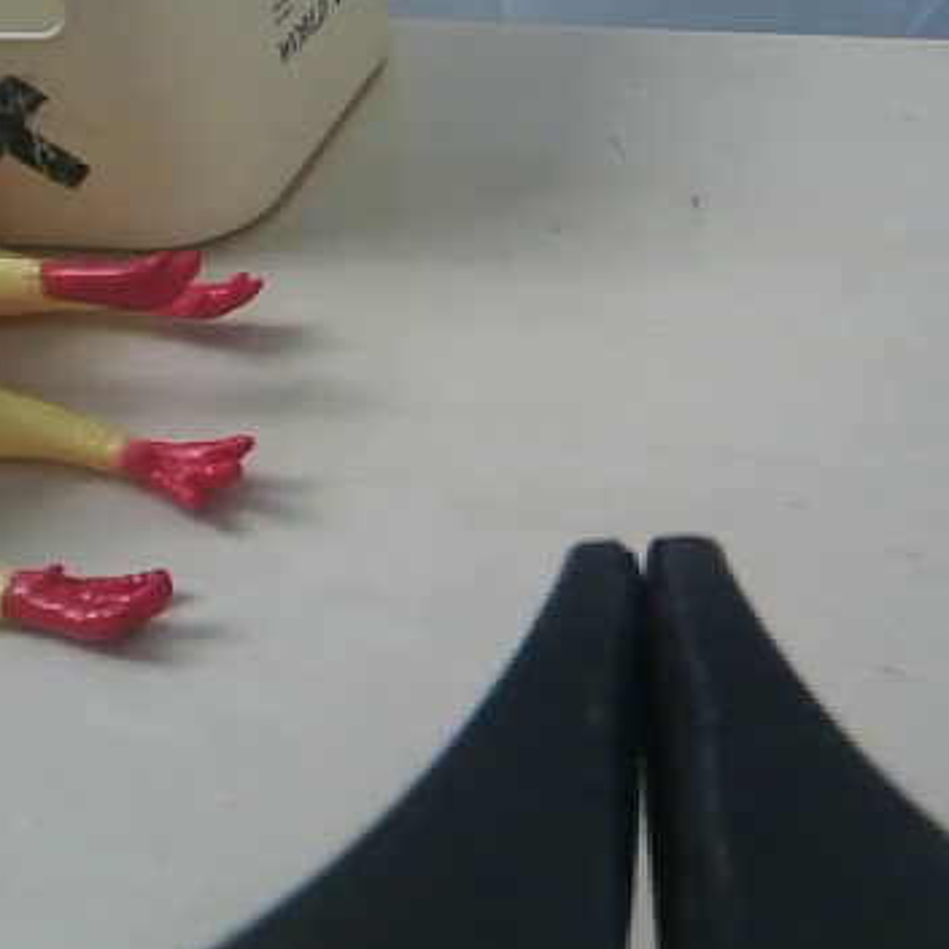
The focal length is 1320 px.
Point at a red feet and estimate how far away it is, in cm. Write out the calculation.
Location: (84, 605)
Opposite edges: (1, 600), (168, 608)
Size in pixels = √((168 - 1)² + (608 - 600)²) = 167 px
Physical size ≈ 4.2 cm
Depth = focal length · physical size / size in pixels = 1320 · 4.2 / 167 = 33.2 cm
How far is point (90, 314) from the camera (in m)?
0.472
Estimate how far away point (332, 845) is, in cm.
29.6
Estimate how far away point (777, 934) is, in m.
0.061
